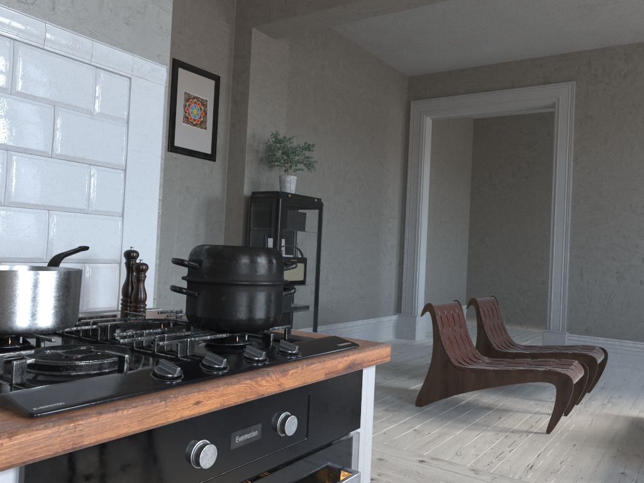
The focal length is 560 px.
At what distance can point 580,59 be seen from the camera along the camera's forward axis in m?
5.94

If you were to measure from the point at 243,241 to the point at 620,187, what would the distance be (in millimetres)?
3872

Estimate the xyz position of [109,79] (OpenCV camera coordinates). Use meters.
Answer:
(-0.59, -0.40, 1.38)

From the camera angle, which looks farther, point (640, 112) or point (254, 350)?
point (640, 112)

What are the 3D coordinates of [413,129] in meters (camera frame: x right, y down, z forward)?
(0.84, -1.40, 6.96)

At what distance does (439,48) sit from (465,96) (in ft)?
2.56

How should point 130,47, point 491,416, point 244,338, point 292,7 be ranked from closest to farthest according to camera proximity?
point 244,338 < point 130,47 < point 491,416 < point 292,7

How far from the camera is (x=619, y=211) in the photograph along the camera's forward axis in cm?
567

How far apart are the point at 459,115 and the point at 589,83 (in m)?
1.49

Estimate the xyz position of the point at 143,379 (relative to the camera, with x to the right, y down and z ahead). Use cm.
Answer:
(-25, 17, 68)

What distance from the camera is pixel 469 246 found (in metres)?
8.98

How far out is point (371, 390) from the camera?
111cm

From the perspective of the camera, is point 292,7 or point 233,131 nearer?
point 292,7

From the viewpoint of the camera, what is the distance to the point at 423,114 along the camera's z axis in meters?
6.90

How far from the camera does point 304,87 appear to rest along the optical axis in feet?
17.4

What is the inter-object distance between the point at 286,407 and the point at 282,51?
430cm

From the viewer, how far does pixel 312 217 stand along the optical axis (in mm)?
4429

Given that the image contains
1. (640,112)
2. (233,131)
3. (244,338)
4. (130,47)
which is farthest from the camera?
(640,112)

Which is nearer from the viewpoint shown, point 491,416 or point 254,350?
point 254,350

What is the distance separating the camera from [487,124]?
29.2ft

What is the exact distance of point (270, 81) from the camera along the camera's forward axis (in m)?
4.60

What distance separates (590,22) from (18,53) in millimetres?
5284

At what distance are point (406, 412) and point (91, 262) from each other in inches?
108
